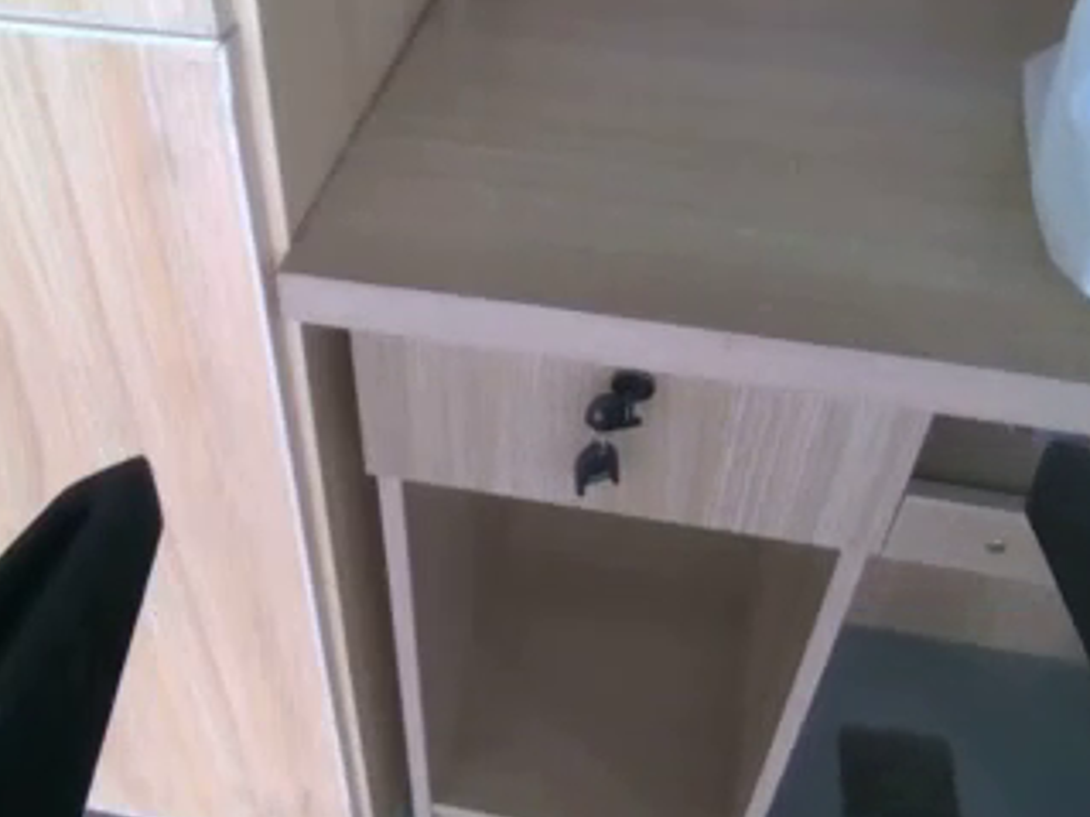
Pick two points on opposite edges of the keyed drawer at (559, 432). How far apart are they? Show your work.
Actual size ≈ 26.6 cm
Edge pixels: (361, 404), (871, 477)
Size in the image = √((871 - 361)² + (477 - 404)²) = 515 px
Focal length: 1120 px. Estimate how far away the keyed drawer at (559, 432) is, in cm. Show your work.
Distance from the camera = focal length × actual size / size in the image = 1120 × 26.6 / 515 = 57.8 cm
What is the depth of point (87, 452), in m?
0.656
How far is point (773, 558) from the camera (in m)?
0.882
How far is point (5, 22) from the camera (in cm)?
46.2
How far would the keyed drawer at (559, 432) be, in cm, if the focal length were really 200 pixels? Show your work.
Distance from the camera = focal length × actual size / size in the image = 200 × 26.6 / 515 = 10.3 cm
